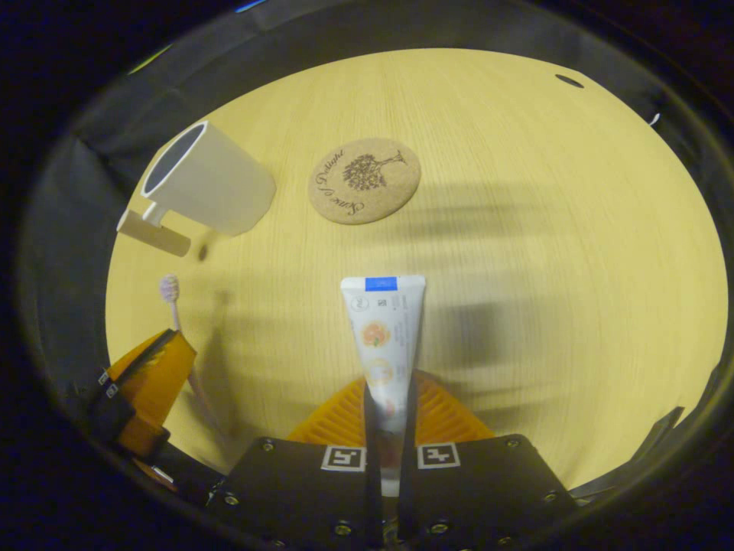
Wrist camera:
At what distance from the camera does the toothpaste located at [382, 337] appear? 0.119 meters
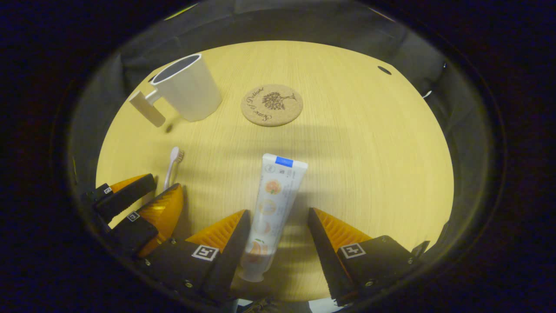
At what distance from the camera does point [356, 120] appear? 0.184 meters
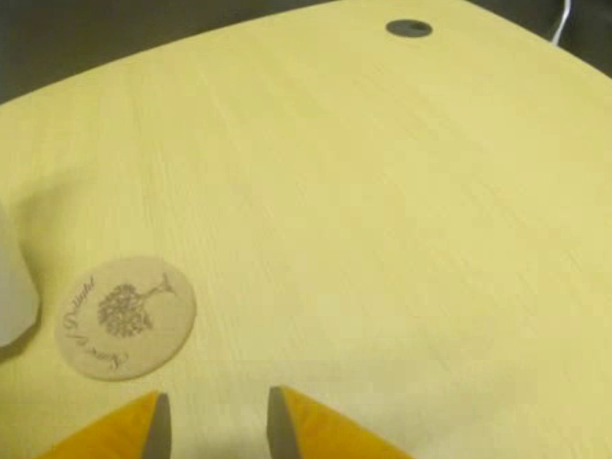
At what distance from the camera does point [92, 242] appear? 0.287 meters
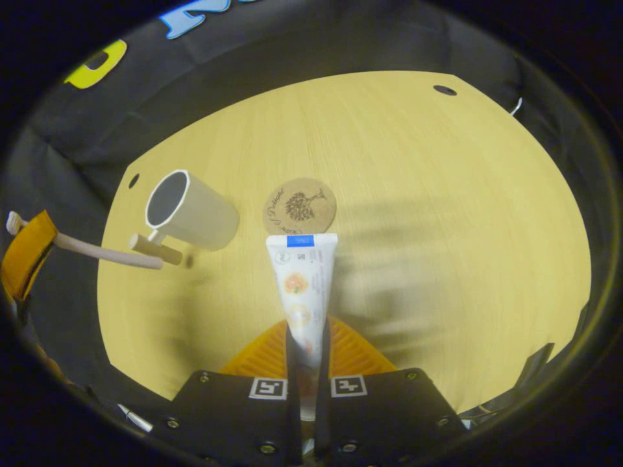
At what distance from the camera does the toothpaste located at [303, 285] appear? 0.113 meters
